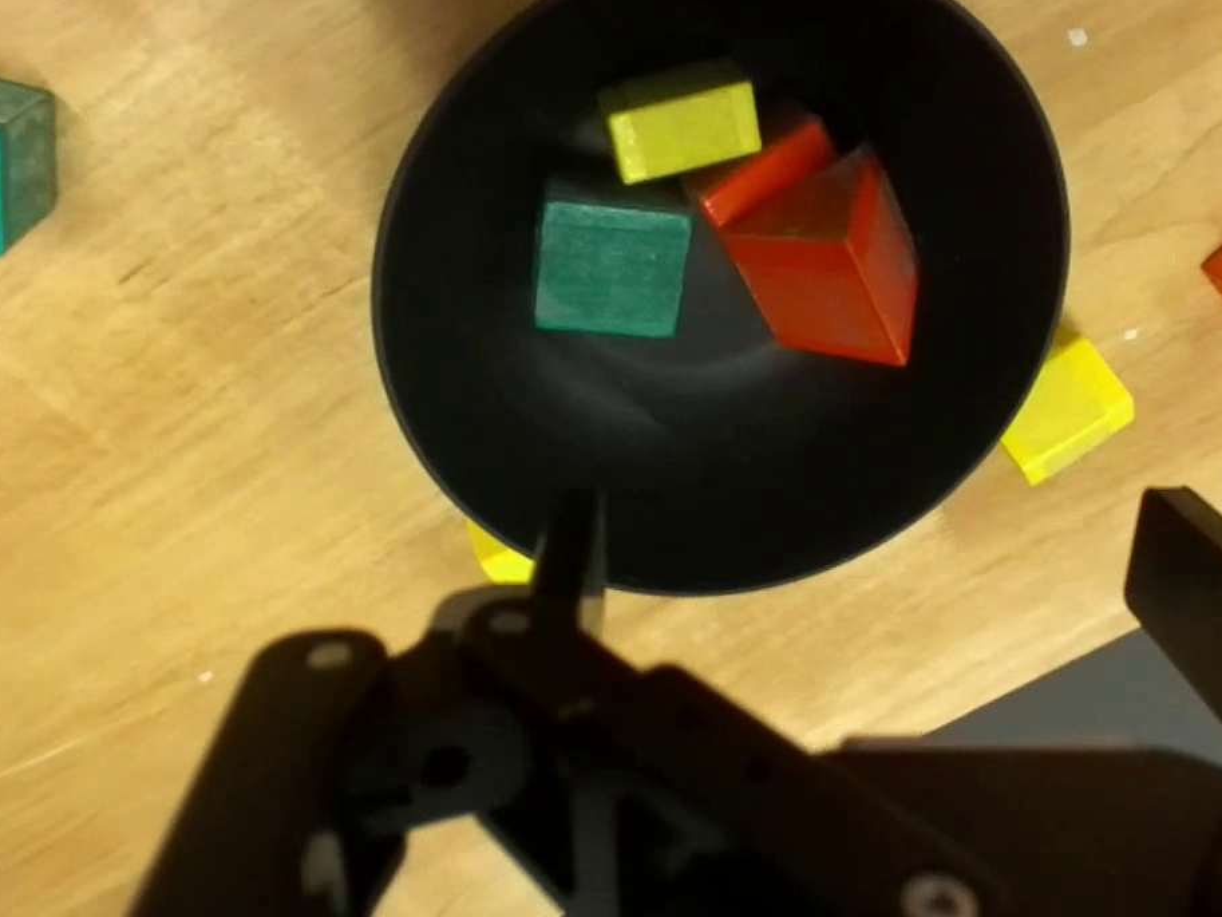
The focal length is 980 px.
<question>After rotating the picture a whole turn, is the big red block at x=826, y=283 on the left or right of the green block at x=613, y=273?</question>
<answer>Right.</answer>
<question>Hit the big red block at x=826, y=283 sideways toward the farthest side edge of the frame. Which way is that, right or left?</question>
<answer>Left.</answer>
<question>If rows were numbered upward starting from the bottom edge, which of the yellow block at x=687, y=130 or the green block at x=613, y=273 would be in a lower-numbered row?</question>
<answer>The green block.</answer>
